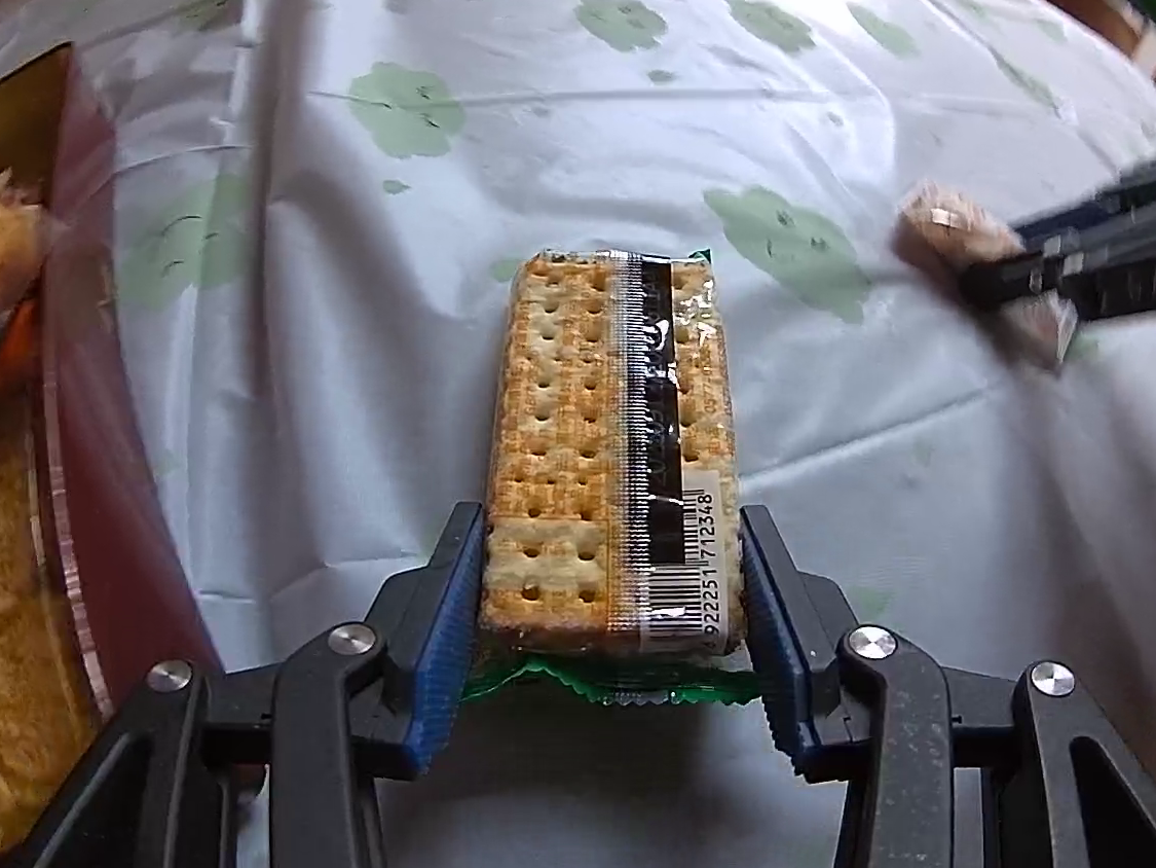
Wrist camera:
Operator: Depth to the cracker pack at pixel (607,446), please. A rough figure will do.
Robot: From the look of it, the cracker pack at pixel (607,446) is 0.12 m from the camera.
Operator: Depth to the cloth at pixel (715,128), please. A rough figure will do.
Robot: From the look of it, the cloth at pixel (715,128) is 0.24 m from the camera.
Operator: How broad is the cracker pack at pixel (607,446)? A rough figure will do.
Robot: Measured across, the cracker pack at pixel (607,446) comes to 0.05 m.
